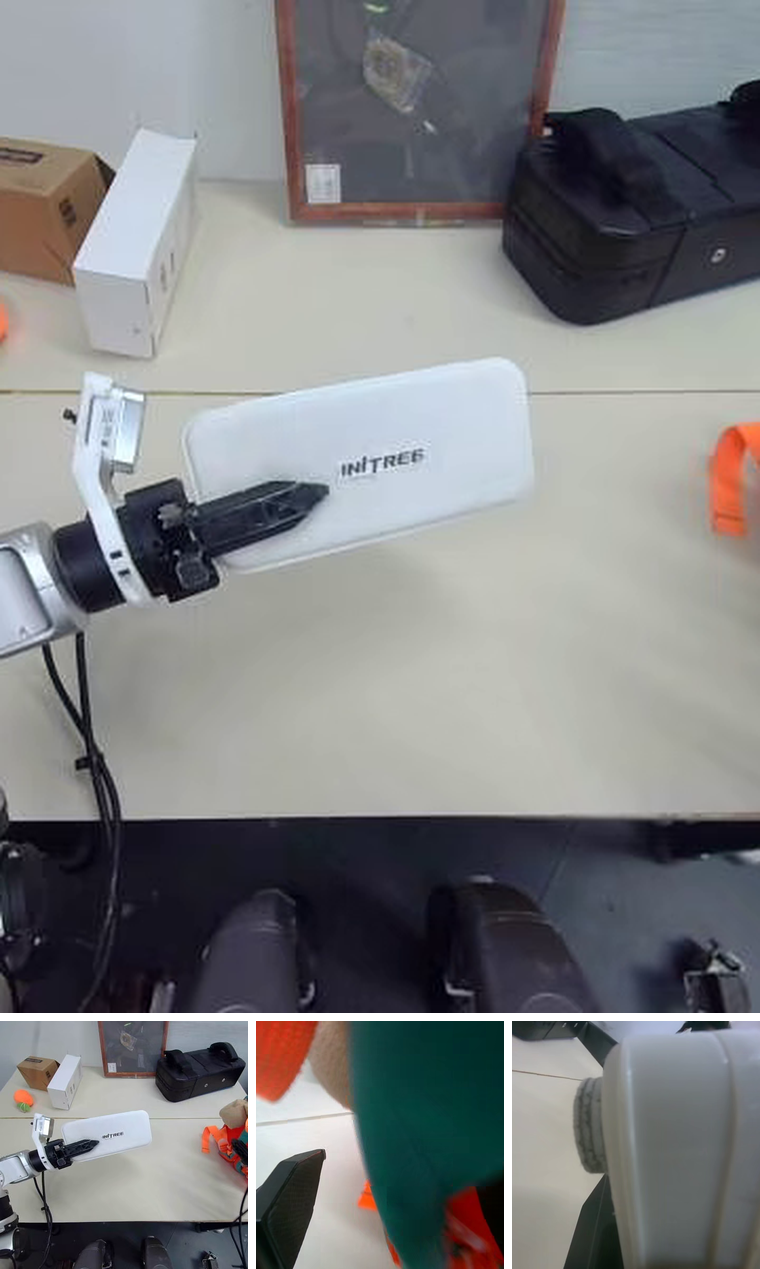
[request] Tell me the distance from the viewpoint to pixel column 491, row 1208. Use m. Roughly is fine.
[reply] Somewhere near 0.08 m.
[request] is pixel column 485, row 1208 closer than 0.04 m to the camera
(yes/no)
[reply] no
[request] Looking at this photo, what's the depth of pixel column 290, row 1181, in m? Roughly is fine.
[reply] Pixel column 290, row 1181 sits about 0.07 m away.
